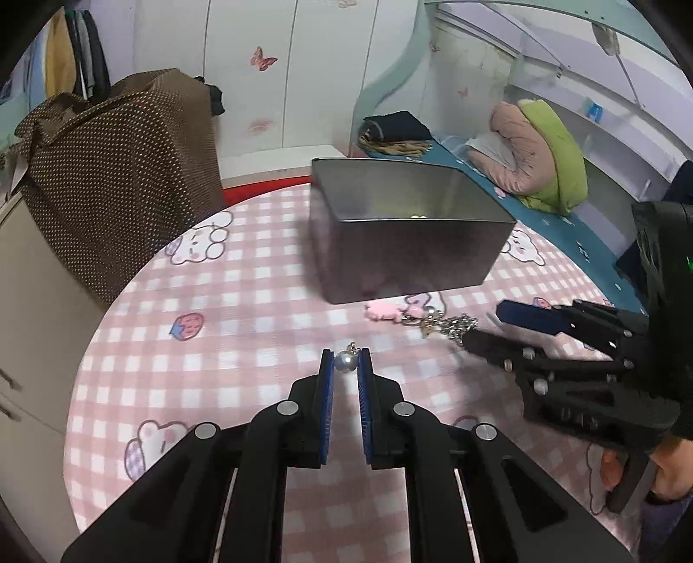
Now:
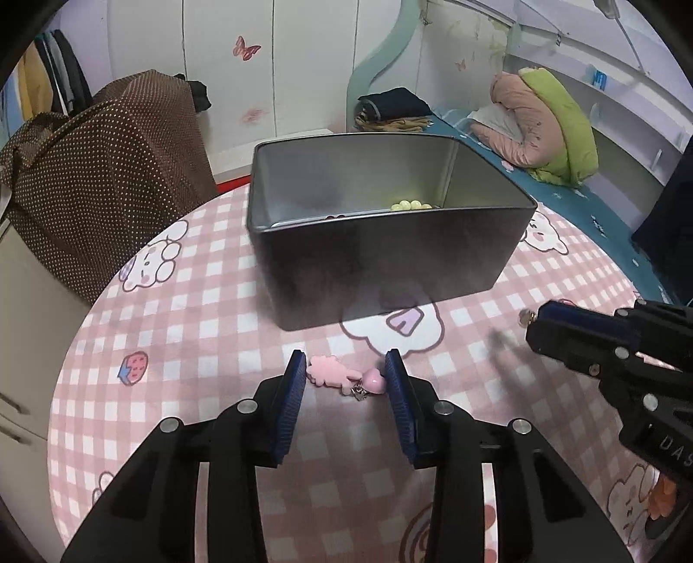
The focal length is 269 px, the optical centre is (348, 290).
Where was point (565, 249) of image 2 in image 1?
[543, 262]
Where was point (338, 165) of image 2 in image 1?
[370, 182]
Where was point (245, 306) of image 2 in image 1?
[294, 282]
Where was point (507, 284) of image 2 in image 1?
[493, 282]
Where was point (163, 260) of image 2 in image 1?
[212, 242]
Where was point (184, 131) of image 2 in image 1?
[201, 133]
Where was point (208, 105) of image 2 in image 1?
[222, 110]
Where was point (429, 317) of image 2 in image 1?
[435, 299]
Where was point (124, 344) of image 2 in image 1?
[176, 307]
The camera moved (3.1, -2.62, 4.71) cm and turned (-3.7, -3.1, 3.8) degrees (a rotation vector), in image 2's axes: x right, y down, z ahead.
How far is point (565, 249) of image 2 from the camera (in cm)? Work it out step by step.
In image 1: (543, 262)
Lens distortion: too large to triangulate
Depth ≈ 19.9 cm
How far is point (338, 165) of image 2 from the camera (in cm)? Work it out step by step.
In image 1: (370, 182)
Lens distortion: too large to triangulate
Depth ≈ 16.7 cm
